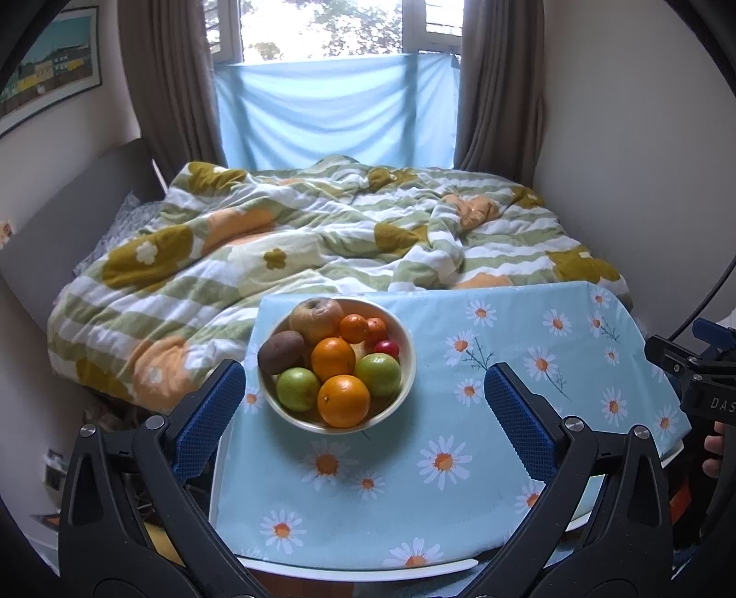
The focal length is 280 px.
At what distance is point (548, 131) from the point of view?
3.473 feet

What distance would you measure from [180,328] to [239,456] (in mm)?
510

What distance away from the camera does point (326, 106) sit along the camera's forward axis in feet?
4.244

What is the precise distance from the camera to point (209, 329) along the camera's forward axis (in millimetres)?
640

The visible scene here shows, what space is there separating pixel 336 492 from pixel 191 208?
1032 mm

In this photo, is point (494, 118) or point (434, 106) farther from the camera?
point (434, 106)

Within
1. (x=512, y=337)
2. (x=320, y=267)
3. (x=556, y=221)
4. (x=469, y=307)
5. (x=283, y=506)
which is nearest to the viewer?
(x=283, y=506)

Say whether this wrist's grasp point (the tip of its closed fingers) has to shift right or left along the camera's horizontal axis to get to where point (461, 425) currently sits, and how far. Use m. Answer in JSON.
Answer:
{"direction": "right", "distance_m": 0.117}

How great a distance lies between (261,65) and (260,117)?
12.18 inches

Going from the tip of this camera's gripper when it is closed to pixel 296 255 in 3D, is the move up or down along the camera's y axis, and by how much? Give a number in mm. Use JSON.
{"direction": "up", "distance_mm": 109}

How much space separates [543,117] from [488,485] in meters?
1.553

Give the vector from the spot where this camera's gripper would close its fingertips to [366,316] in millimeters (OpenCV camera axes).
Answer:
(1, 16, 275)

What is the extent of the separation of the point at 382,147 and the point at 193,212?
3.445 feet

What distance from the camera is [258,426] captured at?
302mm

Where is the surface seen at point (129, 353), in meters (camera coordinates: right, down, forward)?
(-0.641, 0.195, 0.552)

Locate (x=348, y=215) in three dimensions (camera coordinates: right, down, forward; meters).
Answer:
(-0.058, -0.217, 0.917)

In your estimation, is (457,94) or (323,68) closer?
(323,68)

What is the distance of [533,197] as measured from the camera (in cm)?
108.5

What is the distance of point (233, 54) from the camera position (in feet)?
3.316

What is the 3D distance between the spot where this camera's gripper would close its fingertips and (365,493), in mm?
230

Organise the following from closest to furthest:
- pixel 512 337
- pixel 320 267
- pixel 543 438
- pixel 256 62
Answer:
1. pixel 543 438
2. pixel 512 337
3. pixel 320 267
4. pixel 256 62

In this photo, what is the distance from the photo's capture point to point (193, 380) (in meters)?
0.539

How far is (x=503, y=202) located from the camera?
1037 millimetres

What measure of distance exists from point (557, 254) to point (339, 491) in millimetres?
863

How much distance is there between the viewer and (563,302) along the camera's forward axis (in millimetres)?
438

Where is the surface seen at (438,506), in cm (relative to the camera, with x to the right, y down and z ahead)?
(7.8, 24.6, 22.9)
